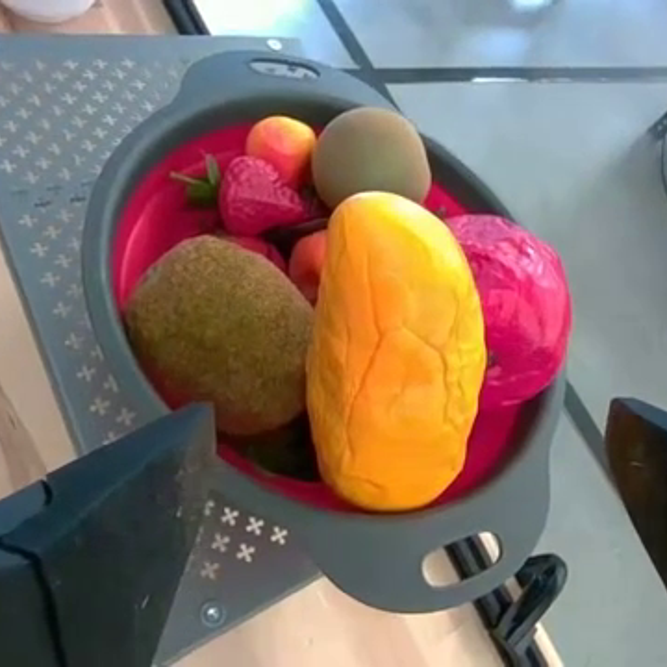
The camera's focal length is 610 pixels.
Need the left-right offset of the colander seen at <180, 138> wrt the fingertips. 87 millimeters left.
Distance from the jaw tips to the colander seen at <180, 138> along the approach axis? 158 millimeters.
